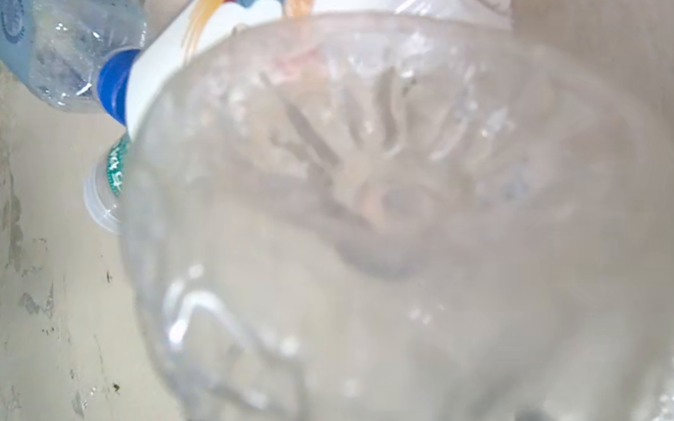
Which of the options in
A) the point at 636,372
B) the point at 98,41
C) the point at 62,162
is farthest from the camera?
the point at 62,162

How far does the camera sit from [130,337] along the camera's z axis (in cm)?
33.1

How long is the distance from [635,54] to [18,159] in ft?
1.427

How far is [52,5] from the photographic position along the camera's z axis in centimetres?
24.0

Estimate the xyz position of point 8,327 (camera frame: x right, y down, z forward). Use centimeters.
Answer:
(-27.4, 8.9, 46.7)

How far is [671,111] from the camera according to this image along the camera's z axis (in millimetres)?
130

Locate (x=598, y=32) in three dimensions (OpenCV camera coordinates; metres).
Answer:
(0.074, -0.047, 0.139)

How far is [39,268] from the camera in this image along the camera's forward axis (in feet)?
1.353

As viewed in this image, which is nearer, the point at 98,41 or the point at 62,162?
the point at 98,41

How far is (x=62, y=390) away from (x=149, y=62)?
1.030ft

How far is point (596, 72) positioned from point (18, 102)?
1.372 feet

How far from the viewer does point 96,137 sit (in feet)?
1.095

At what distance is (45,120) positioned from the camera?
38.1 centimetres

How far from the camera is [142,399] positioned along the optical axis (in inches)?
12.92

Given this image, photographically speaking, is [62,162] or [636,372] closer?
[636,372]

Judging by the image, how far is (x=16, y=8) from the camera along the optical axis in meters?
0.254

